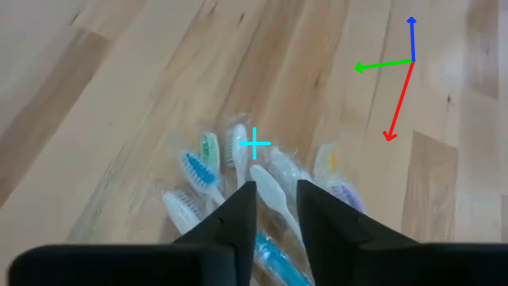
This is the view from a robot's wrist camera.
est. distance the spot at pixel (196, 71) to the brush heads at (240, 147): 7.7cm
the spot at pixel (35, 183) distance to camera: 16.3cm
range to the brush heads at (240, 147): 18.1cm
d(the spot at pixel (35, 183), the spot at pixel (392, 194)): 25.3cm
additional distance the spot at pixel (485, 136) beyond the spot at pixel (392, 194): 3.5cm
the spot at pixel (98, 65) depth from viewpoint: 19.5cm
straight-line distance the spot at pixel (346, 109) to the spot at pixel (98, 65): 20.2cm
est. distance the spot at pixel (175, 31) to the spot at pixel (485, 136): 29.7cm
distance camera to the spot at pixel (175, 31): 21.6cm
